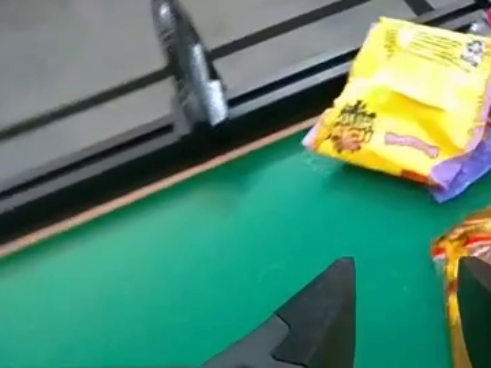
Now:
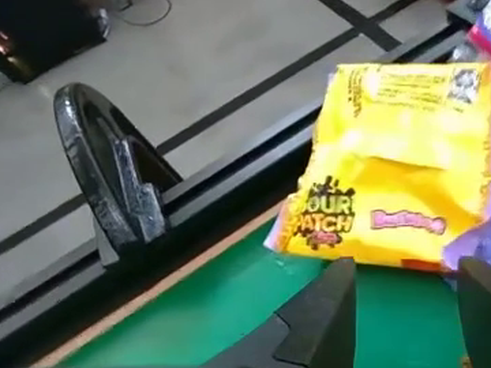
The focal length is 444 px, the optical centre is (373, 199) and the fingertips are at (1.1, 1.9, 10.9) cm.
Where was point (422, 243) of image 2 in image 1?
[418, 160]
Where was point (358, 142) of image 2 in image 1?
[386, 79]
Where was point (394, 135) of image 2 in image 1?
[414, 79]
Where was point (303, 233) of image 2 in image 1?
[332, 139]
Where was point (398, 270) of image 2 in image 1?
[397, 178]
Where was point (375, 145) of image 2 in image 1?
[399, 84]
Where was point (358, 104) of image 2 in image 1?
[391, 50]
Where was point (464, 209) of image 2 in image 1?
[454, 142]
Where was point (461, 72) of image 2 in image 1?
[474, 42]
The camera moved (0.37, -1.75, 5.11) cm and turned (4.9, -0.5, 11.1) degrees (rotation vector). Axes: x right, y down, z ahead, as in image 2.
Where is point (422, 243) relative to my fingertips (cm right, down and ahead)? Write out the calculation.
Same point in image 1: (418, 160)
Lens distortion: small
Corrected for the turn = (418, 160) rotated by (-4.9, 0.5, -11.1) degrees = (417, 190)
Disparity in y = 190 − 243 = -53 px
Pixels from centre = 190 − 199 = -9 px
Depth = (focal length × move down − pixels from centre × move ahead) ÷ disparity = (444 × (-1.75) − (-9) × 5.11) ÷ (-53) = (-777 − (-45.99)) ÷ (-53) = -731.01 ÷ (-53) = 13.8 cm
Right of the camera = (x − centre x) × depth ÷ focal length = (422 − 373) × 13.8 ÷ 444 = 1.5 cm
Down from the camera = (y − centre y) × depth ÷ focal length = (243 − 199) × 13.8 ÷ 444 = 1.4 cm
Offset = (right, down, depth) − fingertips = (1.5, 1.4, 13.8) − (1.1, 1.9, 10.9) = (0.4, -0.5, 2.9) cm
Between the fingers? no
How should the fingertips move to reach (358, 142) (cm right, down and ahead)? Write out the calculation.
Same point in image 1: (386, 79)
Lens distortion: small
Corrected for the turn = (386, 79) rotated by (-4.9, 0.5, -11.1) degrees = (370, 118)
Disparity in y = 118 − 142 = -24 px
Pixels from centre = 118 − 199 = -81 px
Depth = (focal length × move down − pixels from centre × move ahead) ÷ disparity = (444 × (-1.75) − (-81) × 5.11) ÷ (-24) = (-777 − (-413.91)) ÷ (-24) = -363.09 ÷ (-24) = 15.1 cm
Right of the camera = (x − centre x) × depth ÷ focal length = (358 − 373) × 15.1 ÷ 444 = -0.5 cm
Down from the camera = (y − centre y) × depth ÷ focal length = (142 − 199) × 15.1 ÷ 444 = -1.9 cm
Offset = (right, down, depth) − fingertips = (-0.5, -1.9, 15.1) − (1.1, 1.9, 10.9) = (-1.6, -3.8, 4.2) cm
Between the fingers? no
